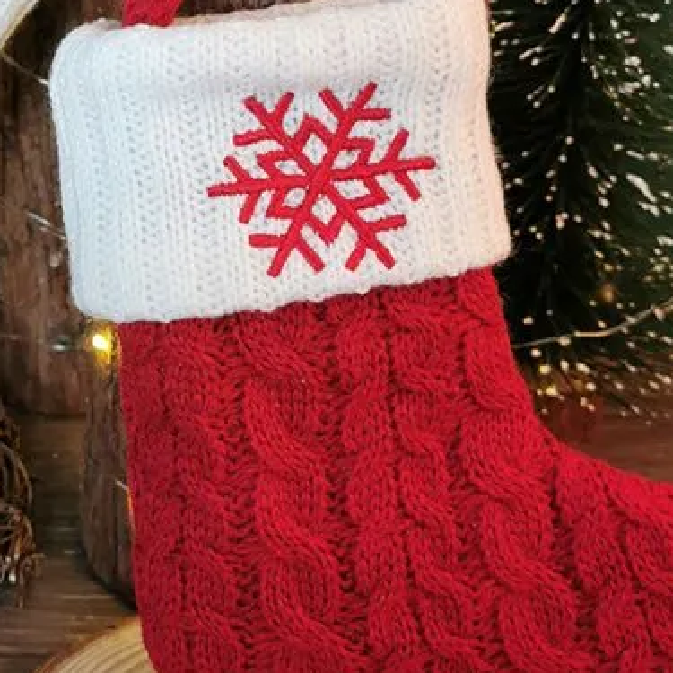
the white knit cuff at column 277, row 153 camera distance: 0.445 metres
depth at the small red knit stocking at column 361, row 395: 0.452 metres
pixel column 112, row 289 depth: 0.456 metres
